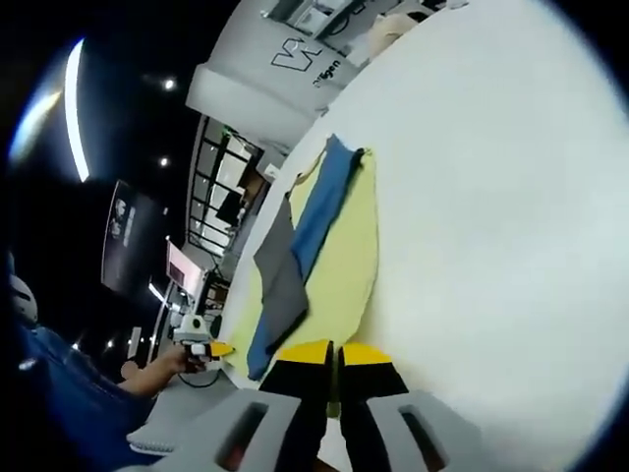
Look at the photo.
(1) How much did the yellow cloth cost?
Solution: The photo doesn't show what the yellow cloth cost, so I can't tell.
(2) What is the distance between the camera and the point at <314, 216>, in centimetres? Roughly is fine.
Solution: 27 centimeters.
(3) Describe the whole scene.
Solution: A gripper with yellow-tipped fingers reaches over a white table where a yellow cloth lies spread out with blue and grey fabric on top. At the lower left, a person in blue has an arm stretched toward another yellow-tipped device. Behind them is a dark-ceilinged room with lights, a large screen and windows, and the view is strongly tilted.
